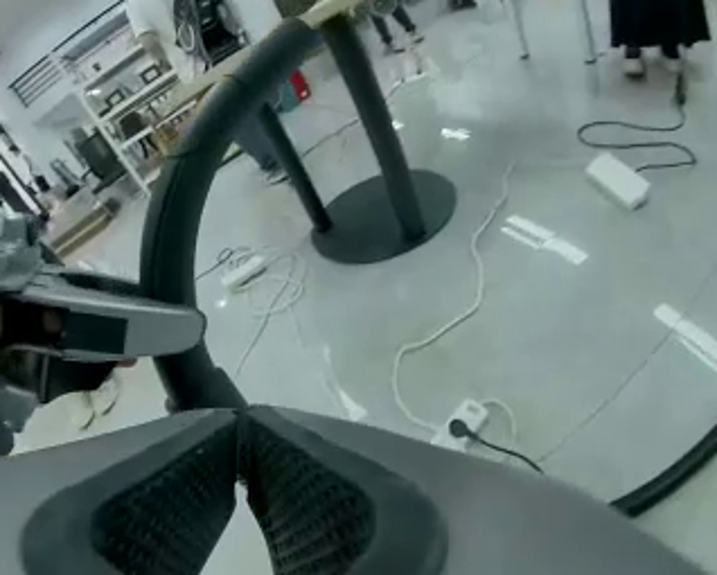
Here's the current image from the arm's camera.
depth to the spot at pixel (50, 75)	4.22m
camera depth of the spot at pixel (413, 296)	1.00m
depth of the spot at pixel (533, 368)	0.74m
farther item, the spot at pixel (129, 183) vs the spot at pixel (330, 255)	the spot at pixel (129, 183)
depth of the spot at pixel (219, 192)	2.29m
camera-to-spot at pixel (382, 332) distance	0.95m
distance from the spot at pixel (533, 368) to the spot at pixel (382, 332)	0.37m
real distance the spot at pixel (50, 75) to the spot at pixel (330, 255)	7.84m
